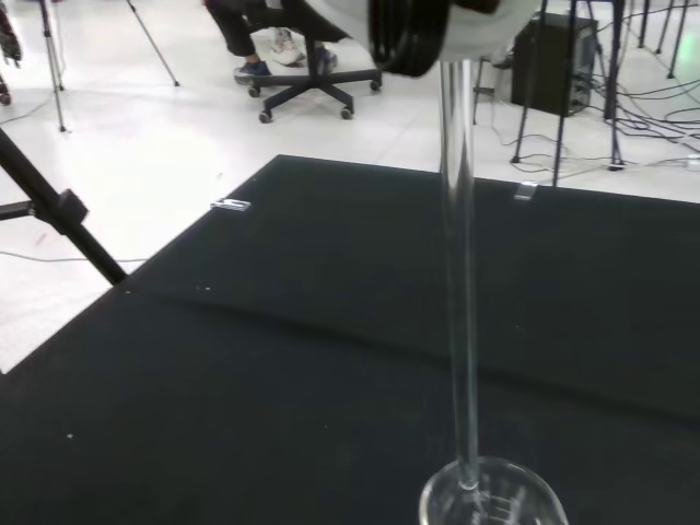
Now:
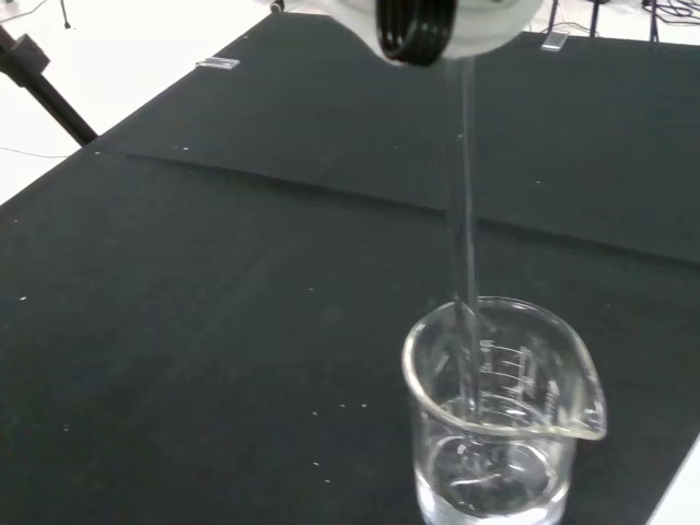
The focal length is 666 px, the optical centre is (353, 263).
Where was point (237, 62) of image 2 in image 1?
[249, 204]
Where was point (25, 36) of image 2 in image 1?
[68, 191]
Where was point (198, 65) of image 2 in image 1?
[213, 205]
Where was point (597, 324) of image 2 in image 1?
[573, 464]
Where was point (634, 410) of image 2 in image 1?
out of view
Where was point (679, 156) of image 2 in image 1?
[636, 306]
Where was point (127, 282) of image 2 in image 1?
[163, 421]
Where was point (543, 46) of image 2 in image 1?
[515, 196]
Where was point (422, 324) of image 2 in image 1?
[432, 484]
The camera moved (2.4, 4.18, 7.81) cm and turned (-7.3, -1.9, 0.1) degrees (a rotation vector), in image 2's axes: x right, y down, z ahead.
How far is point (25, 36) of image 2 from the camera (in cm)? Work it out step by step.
Match in image 1: (68, 191)
Lens distortion: small
Without the rotation = (68, 191) rotated by (7.3, 1.9, -0.1) degrees = (88, 106)
Shift in y = 106 − 36 = 70 px
Pixels from centre = 106 − 263 = -157 px
Depth = (focal length × move down − pixels from centre × move ahead) / shift = (666 × 4.18 − (-157) × 7.81) / 70 = (2783.88 − (-1226.17)) / 70 = 4010.05 / 70 = 57.3 cm
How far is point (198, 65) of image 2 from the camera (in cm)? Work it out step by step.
Match in image 1: (213, 205)
Lens distortion: small
Without the rotation = (213, 205) rotated by (7.3, 1.9, -0.1) degrees = (233, 119)
Shift in y = 119 − 65 = 54 px
Pixels from centre = 119 − 263 = -144 px
Depth = (focal length × move down − pixels from centre × move ahead) / shift = (666 × 4.18 − (-144) × 7.81) / 54 = (2783.88 − (-1124.64)) / 54 = 3908.52 / 54 = 72.4 cm
